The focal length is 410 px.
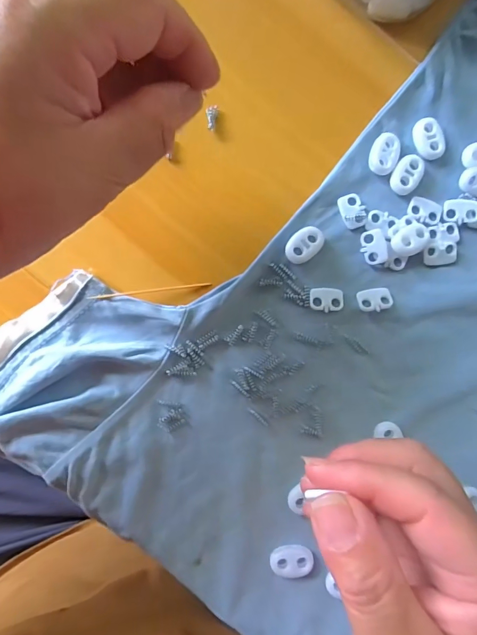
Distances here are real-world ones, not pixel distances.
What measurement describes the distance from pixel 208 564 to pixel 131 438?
3.07 inches

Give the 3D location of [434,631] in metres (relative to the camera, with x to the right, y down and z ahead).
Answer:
(0.063, 0.101, 0.132)

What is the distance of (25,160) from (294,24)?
188 millimetres

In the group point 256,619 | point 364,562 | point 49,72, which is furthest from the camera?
point 256,619

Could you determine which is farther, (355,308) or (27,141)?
(355,308)

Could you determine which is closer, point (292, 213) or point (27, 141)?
point (27, 141)

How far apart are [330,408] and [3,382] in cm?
17.0

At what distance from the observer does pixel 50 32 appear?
106 millimetres

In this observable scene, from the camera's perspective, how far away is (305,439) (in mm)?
221

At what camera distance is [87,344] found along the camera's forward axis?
0.699 feet

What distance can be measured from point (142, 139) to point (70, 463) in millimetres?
162

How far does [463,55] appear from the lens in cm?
22.9

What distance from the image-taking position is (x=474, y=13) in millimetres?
229

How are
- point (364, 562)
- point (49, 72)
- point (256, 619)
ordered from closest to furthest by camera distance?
point (49, 72), point (364, 562), point (256, 619)

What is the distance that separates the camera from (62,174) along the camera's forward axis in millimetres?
123

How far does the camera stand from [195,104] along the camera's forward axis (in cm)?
16.1

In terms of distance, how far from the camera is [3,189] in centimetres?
11.4

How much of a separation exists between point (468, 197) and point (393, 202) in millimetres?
42

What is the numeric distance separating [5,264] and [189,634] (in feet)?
0.69

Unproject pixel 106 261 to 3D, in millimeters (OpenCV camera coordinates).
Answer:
(-71, -30, 220)

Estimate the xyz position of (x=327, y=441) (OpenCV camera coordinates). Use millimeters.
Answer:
(48, 67, 221)

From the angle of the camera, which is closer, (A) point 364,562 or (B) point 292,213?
(A) point 364,562

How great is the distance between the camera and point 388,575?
0.13 meters
